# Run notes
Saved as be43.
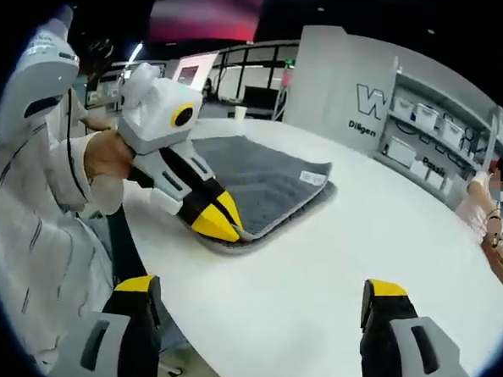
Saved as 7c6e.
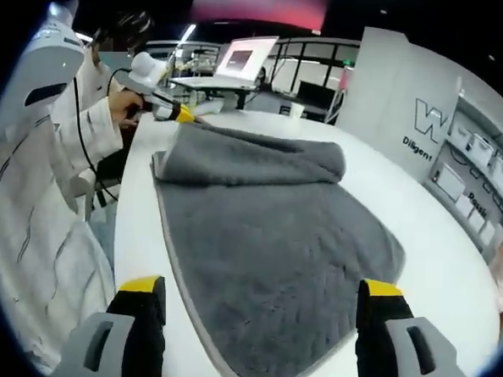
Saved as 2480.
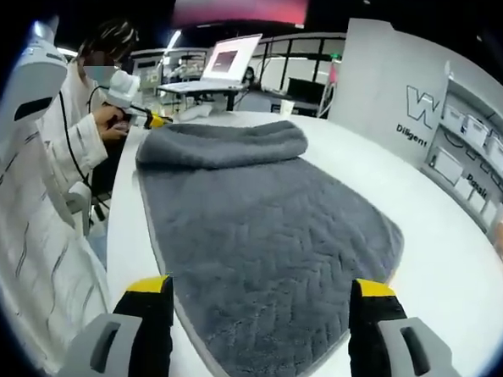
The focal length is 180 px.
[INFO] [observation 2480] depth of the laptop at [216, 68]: 68.9cm.
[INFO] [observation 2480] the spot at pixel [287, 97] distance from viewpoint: 256.9cm.
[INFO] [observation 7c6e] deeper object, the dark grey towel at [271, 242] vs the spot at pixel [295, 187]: The spot at pixel [295, 187].
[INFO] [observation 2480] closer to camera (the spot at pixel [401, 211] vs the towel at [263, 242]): The towel at [263, 242].
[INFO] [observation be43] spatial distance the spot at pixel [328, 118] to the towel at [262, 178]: 274.4cm.
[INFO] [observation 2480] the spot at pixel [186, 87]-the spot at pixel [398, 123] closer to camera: The spot at pixel [186, 87].
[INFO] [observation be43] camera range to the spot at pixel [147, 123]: 13.1cm.
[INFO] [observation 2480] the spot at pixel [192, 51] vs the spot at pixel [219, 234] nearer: The spot at pixel [219, 234].
